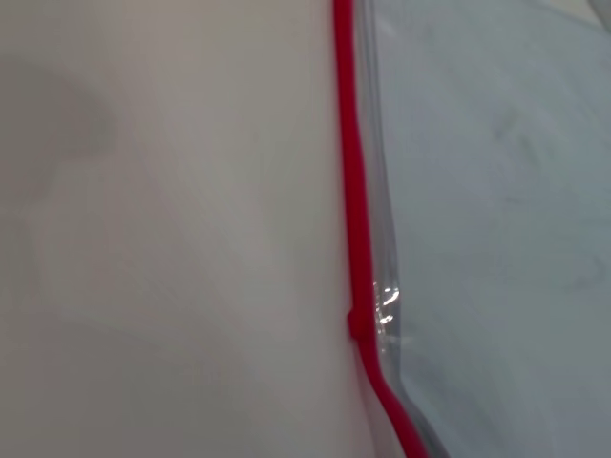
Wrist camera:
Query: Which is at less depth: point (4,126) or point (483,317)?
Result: Point (4,126)
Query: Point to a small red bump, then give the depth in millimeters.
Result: (353,323), 225mm
